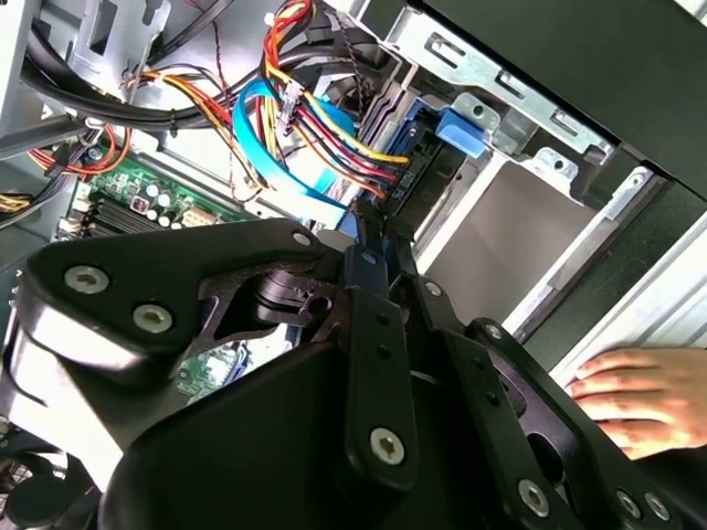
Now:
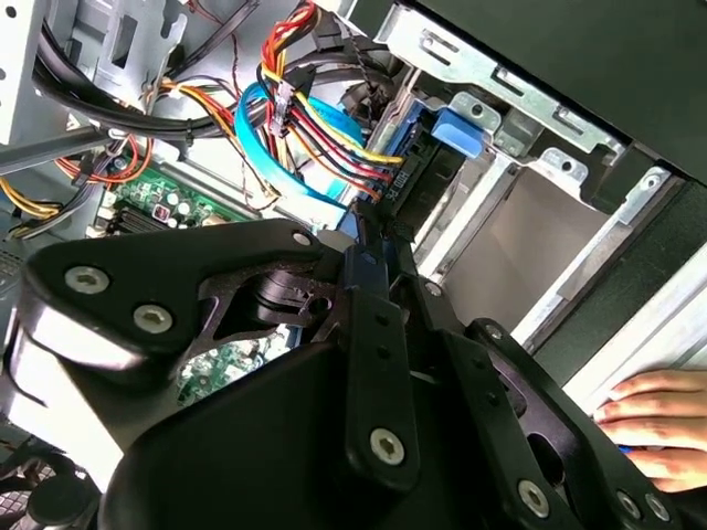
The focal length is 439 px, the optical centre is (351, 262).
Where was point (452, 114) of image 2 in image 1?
[455, 114]
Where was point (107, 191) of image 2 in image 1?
[81, 182]
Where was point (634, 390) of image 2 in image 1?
[599, 368]
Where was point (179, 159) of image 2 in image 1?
[158, 149]
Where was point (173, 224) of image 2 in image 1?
[153, 216]
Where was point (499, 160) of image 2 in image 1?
[496, 158]
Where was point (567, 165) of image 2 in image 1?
[559, 163]
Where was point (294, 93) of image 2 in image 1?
[303, 92]
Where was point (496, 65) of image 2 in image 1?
[500, 69]
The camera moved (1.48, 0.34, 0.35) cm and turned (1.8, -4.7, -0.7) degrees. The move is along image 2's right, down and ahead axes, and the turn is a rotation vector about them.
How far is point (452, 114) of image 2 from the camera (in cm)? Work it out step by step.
In image 1: (455, 114)
Lens distortion: small
Corrected for the turn = (455, 114) rotated by (-1.8, 4.7, 0.7) degrees = (494, 127)
Shift in x = 494 - 452 = 42 px
Pixels from centre = 494 - 351 = 143 px
Depth = (focal length * move right - pixels from centre * move ahead) / shift = (439 * 1.48 - 143 * 0.35) / 42 = (649.72 - 50.05) / 42 = 599.67 / 42 = 14.3 cm
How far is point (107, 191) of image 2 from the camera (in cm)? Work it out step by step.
In image 1: (81, 182)
Lens distortion: small
Corrected for the turn = (81, 182) rotated by (-1.8, 4.7, 0.7) degrees = (130, 197)
Shift in x = 130 - 107 = 23 px
Pixels from centre = 130 - 351 = -221 px
Depth = (focal length * move right - pixels from centre * move ahead) / shift = (439 * 1.48 - (-221) * 0.35) / 23 = (649.72 - (-77.35)) / 23 = 727.07 / 23 = 31.6 cm
